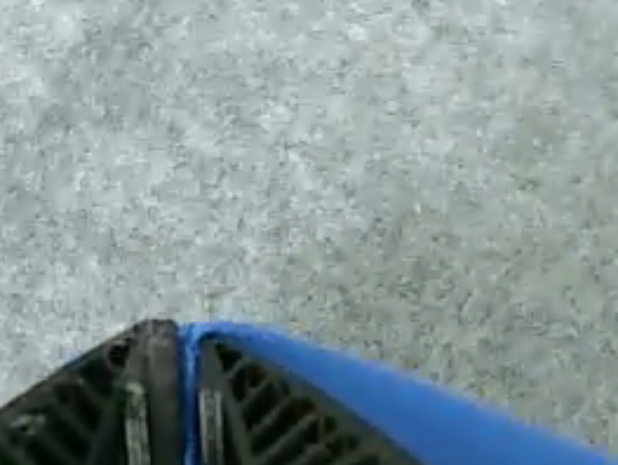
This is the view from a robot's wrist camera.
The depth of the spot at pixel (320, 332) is 27.0 centimetres.
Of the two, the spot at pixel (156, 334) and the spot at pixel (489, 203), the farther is the spot at pixel (489, 203).
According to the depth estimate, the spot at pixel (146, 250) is 25.9 centimetres from the camera.
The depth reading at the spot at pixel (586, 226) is 28.8 centimetres.
